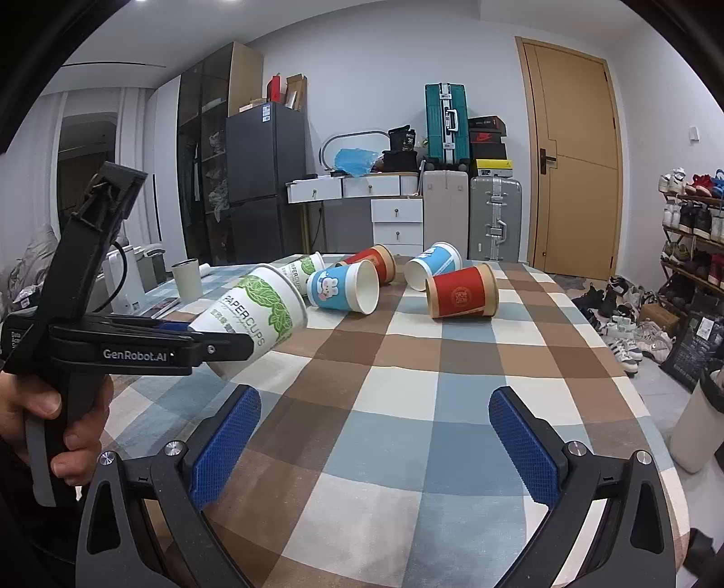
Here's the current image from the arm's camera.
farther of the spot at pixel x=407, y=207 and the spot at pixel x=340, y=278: The spot at pixel x=407, y=207.
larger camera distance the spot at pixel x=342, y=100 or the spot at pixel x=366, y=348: The spot at pixel x=342, y=100.
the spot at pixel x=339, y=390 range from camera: 22.9 centimeters.
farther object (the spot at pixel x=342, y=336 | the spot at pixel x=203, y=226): The spot at pixel x=203, y=226.
